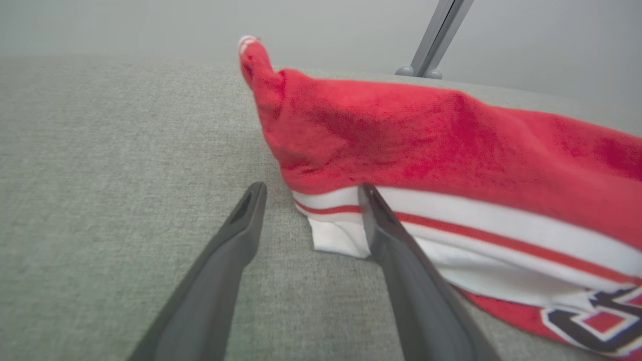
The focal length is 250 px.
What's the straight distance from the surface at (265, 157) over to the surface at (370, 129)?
About 0.076 m.
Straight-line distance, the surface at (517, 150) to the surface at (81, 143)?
Just about 0.205 m.
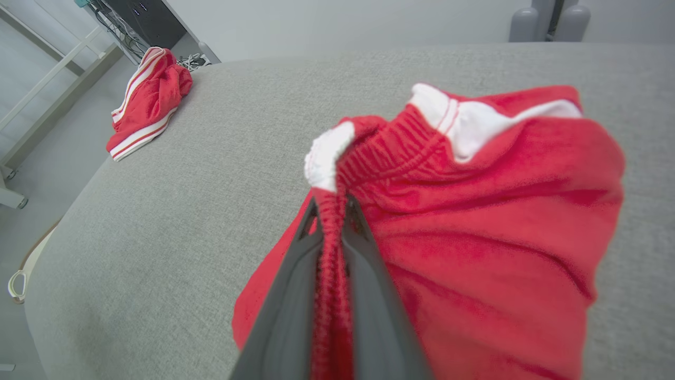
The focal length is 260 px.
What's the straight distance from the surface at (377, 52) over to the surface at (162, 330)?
About 0.352 m.
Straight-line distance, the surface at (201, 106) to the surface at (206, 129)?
Just about 0.070 m.
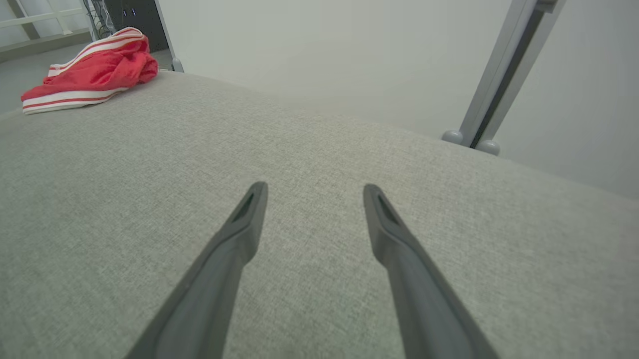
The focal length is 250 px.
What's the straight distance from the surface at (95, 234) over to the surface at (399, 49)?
About 0.539 m.
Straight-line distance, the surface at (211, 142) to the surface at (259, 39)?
Just about 0.547 m.
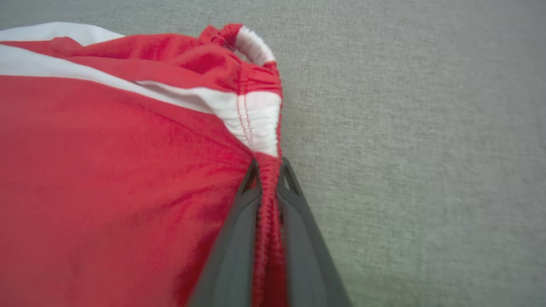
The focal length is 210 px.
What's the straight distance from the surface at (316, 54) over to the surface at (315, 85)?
About 0.024 m.
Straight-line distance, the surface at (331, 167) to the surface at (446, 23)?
Just about 0.141 m.
